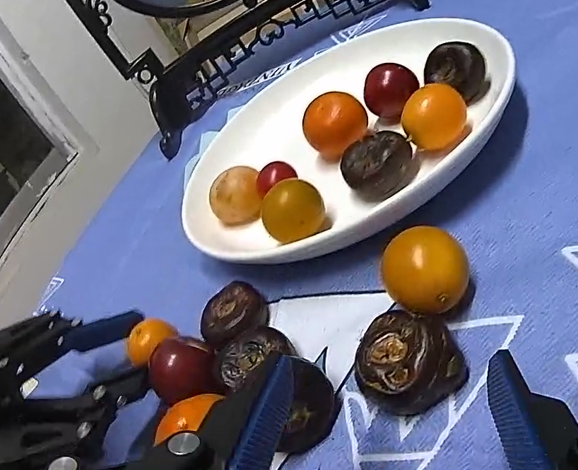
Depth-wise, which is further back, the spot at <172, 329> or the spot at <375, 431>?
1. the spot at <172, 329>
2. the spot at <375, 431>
1
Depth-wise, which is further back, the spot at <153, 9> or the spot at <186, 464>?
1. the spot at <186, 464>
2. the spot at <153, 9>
2
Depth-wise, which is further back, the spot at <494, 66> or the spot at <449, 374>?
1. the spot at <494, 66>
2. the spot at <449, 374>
1
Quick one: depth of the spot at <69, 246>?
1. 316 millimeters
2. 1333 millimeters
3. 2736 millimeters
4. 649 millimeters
2
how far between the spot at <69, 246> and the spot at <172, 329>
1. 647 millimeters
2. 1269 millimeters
2
